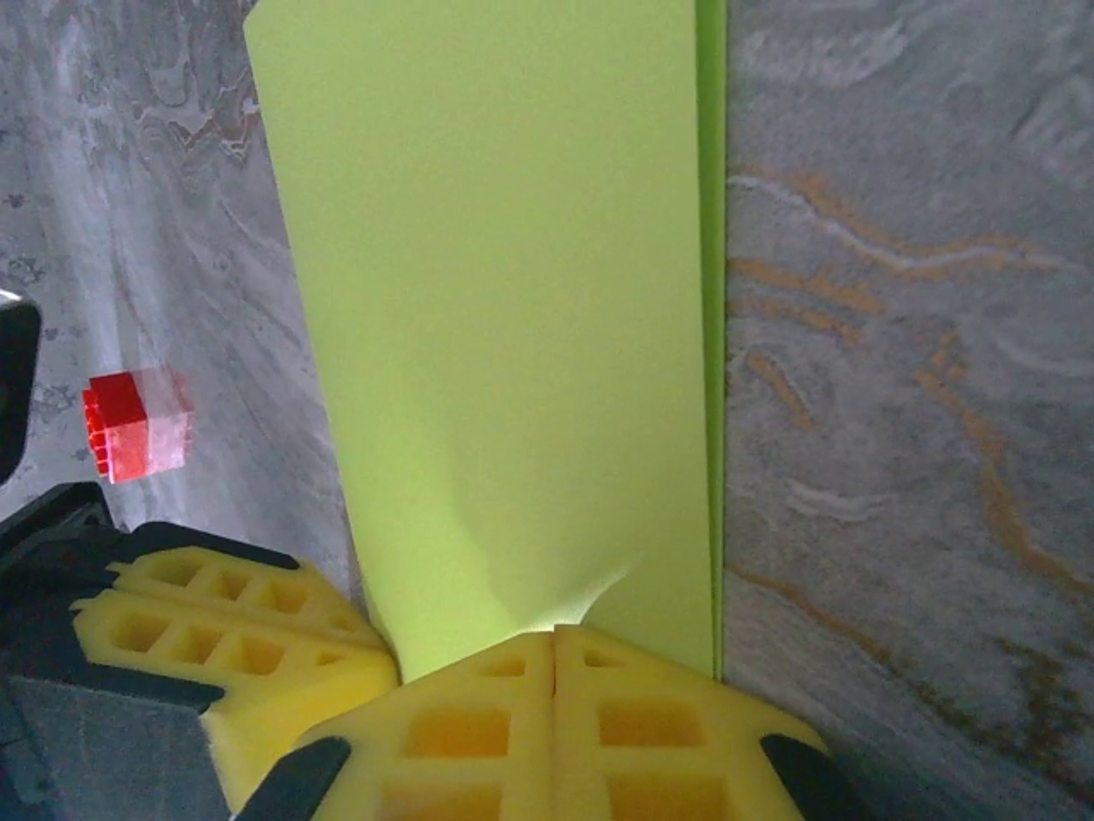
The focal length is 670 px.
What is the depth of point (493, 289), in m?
0.09
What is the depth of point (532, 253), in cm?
8.1
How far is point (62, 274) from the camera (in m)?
0.53
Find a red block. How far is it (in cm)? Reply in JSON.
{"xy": [139, 411], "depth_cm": 34.7}
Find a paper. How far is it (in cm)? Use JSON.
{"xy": [488, 161], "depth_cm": 8.4}
